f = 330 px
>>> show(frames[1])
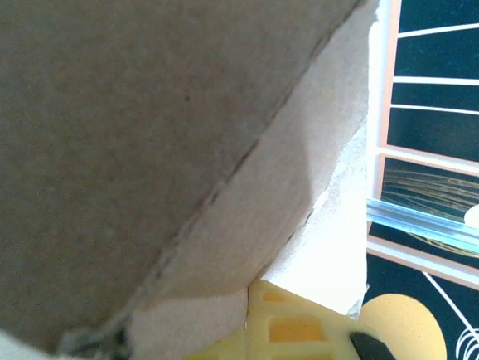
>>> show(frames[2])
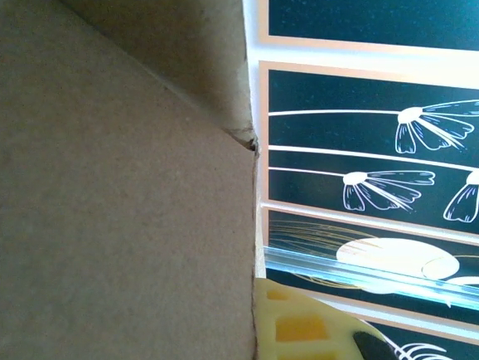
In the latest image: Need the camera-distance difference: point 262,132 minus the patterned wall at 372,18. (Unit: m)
0.167
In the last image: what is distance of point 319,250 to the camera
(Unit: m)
0.783
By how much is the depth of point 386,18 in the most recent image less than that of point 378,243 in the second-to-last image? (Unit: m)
0.485
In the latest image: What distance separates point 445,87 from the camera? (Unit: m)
0.334
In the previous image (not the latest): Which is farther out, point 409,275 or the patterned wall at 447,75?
point 409,275
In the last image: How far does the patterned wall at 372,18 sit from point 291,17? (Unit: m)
0.073
